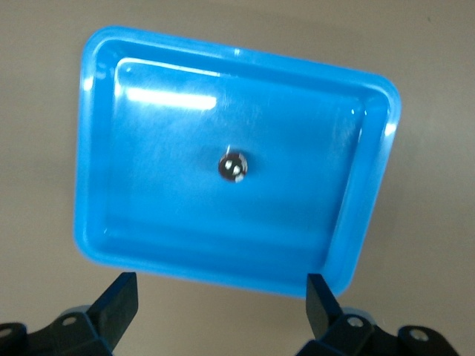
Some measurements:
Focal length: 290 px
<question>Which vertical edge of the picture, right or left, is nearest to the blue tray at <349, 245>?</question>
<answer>right</answer>
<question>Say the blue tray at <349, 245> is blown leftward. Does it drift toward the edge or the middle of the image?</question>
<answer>the middle</answer>
